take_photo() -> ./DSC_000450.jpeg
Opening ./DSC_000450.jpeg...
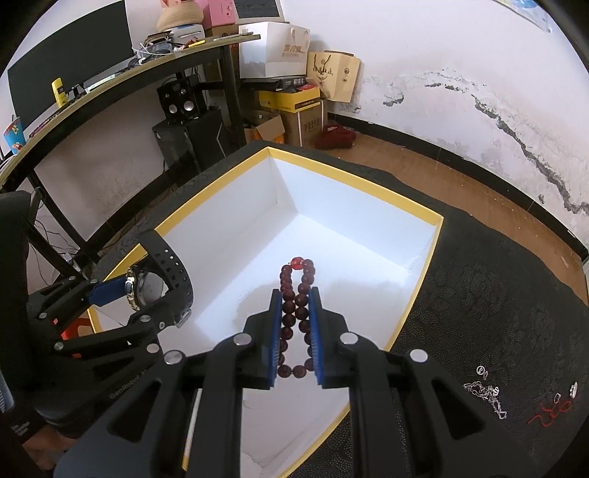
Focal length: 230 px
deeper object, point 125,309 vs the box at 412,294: point 125,309
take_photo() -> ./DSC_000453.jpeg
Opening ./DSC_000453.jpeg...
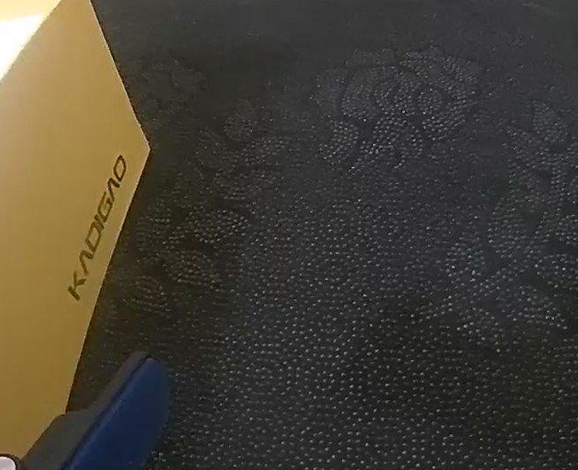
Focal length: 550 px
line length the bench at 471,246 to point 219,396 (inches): 4.8
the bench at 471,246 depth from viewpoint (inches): 8.8
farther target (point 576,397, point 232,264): point 232,264
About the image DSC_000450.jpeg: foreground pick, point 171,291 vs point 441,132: point 171,291
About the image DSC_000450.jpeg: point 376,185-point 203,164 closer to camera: point 376,185
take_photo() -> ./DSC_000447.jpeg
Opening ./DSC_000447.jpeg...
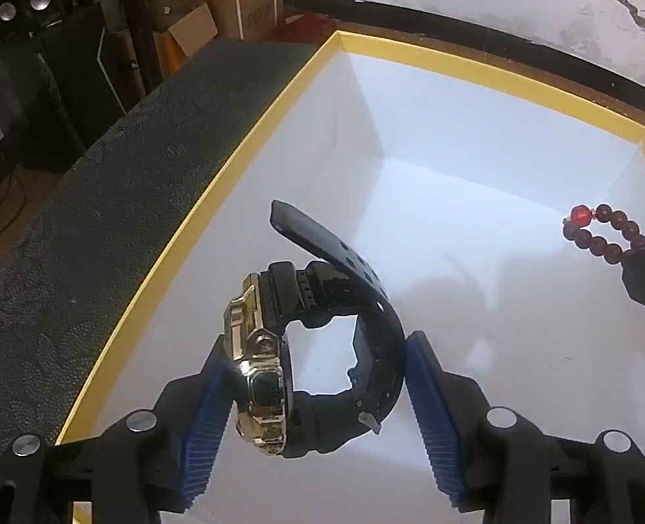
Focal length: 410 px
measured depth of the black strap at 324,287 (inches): 4.5
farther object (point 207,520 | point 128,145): point 128,145
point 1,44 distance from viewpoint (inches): 23.9
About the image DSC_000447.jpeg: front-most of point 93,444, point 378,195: point 93,444
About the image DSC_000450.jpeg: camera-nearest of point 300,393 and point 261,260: point 300,393
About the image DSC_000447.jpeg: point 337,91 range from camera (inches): 11.2
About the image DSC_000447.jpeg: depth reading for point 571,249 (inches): 11.0
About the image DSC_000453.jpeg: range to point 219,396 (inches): 8.1
